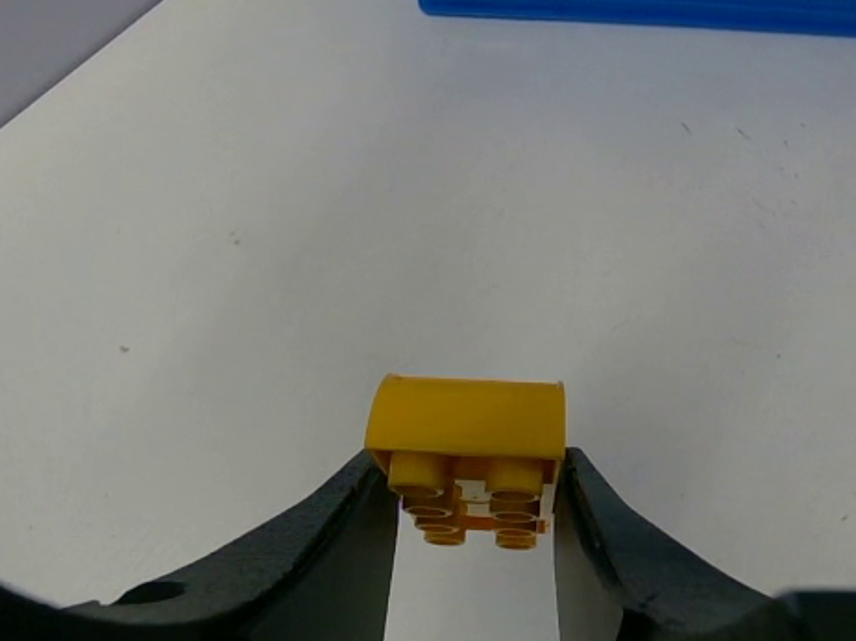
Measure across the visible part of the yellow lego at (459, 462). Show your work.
Real span ≈ 3.0 cm
Endpoints: (376, 458), (559, 467)
Apparent span = √((559 − 376)² + (467 − 458)²) = 183 px
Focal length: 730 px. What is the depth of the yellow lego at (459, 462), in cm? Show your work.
Distance from the camera = focal length × real span ÷ apparent span = 730 × 3.0 ÷ 183 = 12.0 cm
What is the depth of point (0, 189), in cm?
39.1
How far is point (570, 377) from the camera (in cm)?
39.6
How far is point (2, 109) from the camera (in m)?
0.399
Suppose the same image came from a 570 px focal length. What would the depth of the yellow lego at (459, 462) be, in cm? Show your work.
Distance from the camera = focal length × real span ÷ apparent span = 570 × 3.0 ÷ 183 = 9.3 cm
